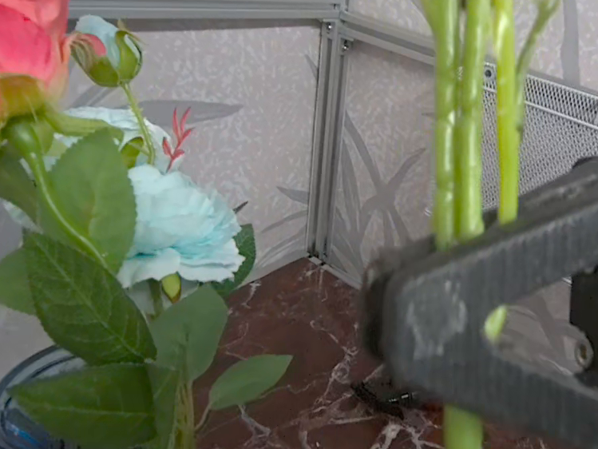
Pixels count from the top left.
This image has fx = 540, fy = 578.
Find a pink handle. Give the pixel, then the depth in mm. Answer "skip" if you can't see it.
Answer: skip
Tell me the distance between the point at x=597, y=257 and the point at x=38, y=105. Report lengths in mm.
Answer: approximately 195 millimeters
